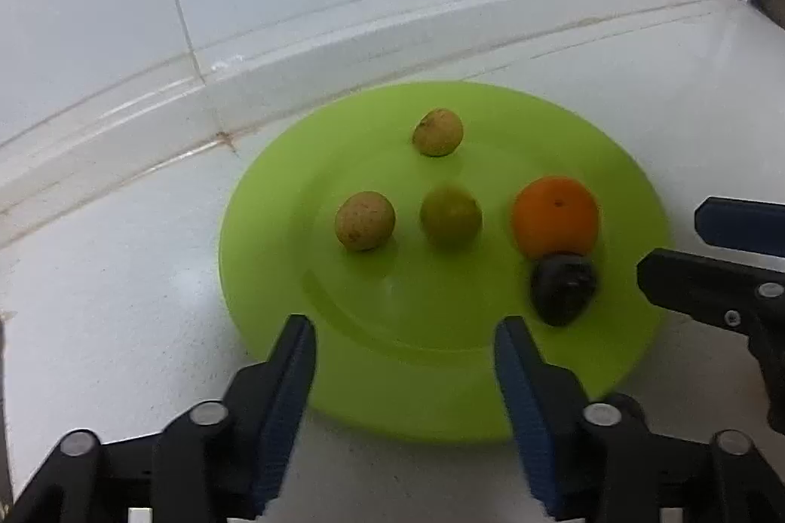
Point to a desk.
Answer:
(124, 301)
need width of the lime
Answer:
It measures about 0.028 meters.
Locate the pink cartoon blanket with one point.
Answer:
I'd need a view that shows the pink cartoon blanket, and this one doesn't.
